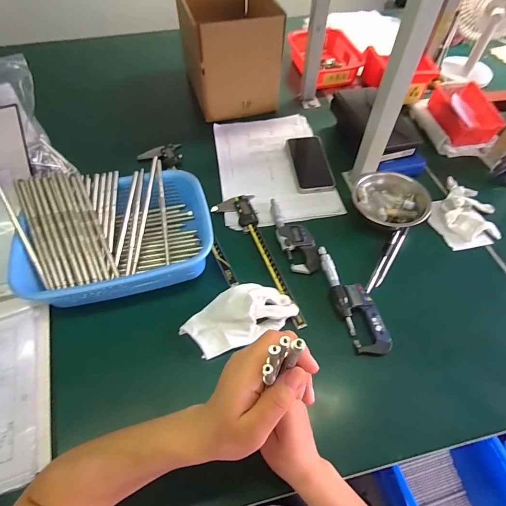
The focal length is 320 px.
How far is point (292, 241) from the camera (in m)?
0.554
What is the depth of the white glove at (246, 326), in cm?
47.2
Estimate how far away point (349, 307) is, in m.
0.482
